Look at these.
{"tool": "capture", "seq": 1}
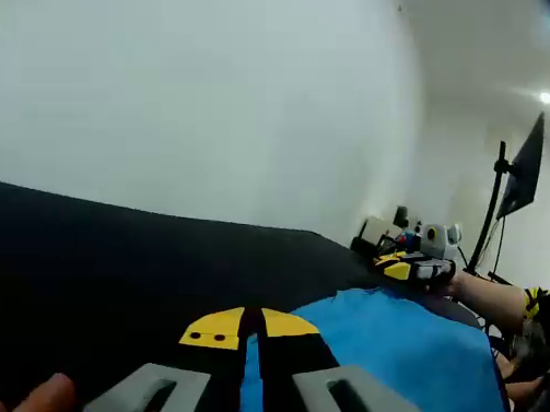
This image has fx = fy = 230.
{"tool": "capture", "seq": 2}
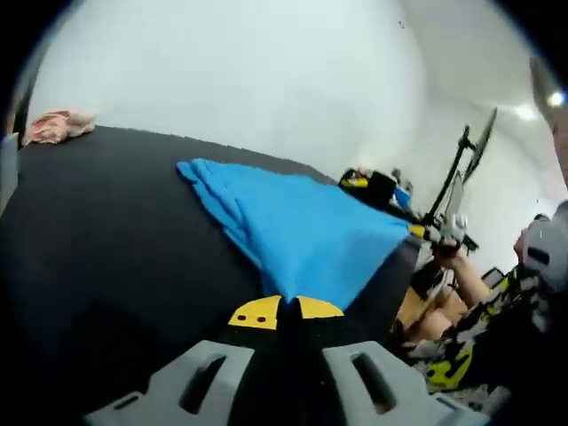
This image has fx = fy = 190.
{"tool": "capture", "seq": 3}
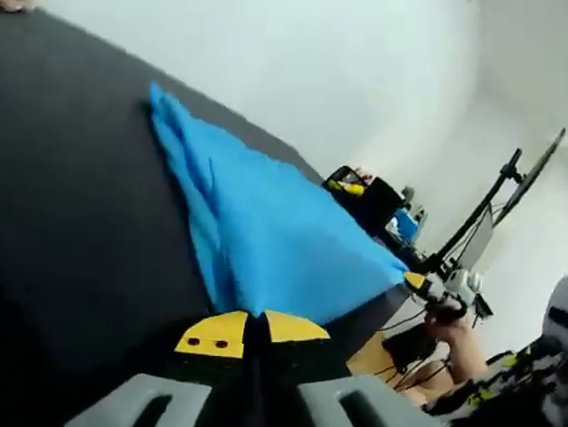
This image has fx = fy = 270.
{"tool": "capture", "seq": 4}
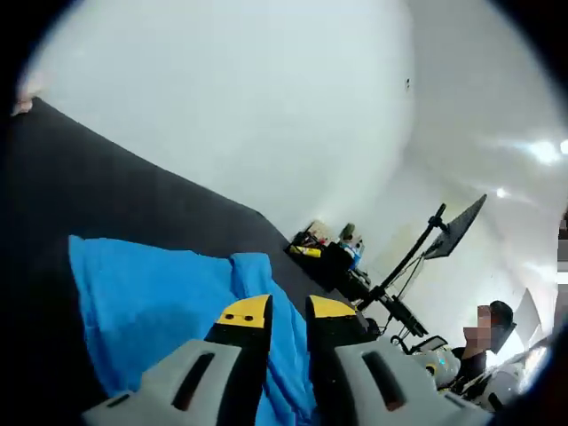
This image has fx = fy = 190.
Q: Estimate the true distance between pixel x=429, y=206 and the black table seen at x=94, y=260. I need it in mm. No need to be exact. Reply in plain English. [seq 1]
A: Somewhere around 2522 millimeters.
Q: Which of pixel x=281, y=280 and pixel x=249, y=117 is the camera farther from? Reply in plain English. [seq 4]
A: Pixel x=249, y=117 is further away.
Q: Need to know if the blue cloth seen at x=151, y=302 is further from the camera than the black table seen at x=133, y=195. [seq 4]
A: Nope
